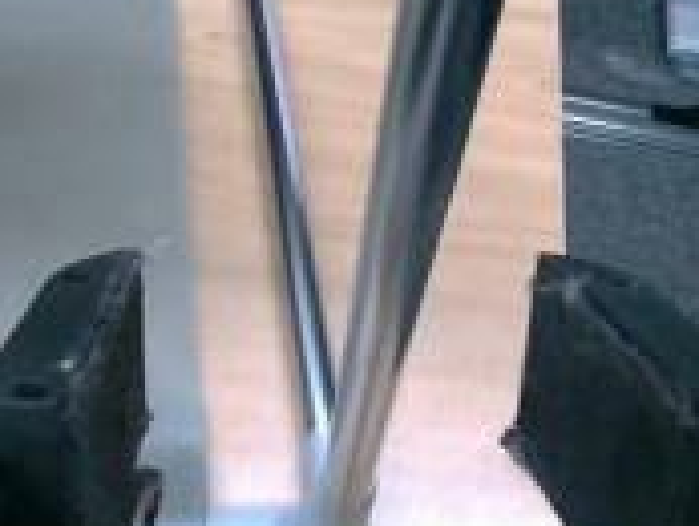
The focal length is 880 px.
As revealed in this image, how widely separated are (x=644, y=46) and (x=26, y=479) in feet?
4.534

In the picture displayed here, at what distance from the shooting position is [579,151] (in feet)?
3.905

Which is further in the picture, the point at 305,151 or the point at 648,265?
the point at 648,265

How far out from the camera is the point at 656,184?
1161 millimetres

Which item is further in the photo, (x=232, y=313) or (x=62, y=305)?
(x=232, y=313)

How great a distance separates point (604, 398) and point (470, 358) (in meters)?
0.136

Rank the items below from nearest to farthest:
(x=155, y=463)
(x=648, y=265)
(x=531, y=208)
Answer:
(x=155, y=463) < (x=531, y=208) < (x=648, y=265)

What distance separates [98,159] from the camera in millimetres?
261

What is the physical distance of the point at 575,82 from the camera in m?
1.271

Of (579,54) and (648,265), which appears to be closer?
(648,265)

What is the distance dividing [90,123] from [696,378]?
0.750 ft

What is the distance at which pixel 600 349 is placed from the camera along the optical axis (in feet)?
0.295

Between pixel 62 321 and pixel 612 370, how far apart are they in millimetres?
55

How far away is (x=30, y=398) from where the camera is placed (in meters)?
0.075

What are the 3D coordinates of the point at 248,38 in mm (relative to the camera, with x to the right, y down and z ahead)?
(-35, -77, 303)

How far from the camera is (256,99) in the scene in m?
0.284

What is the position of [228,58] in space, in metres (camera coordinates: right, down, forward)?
(-0.042, -0.069, 0.296)

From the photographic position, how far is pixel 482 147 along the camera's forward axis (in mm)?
276

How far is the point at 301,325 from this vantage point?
0.739 ft

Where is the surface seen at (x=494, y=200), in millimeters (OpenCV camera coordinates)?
(41, -18, 261)

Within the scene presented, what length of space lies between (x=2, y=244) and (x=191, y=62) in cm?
9.5

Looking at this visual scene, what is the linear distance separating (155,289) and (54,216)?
0.041 metres

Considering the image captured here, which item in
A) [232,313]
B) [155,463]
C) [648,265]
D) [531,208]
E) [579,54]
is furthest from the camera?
[579,54]
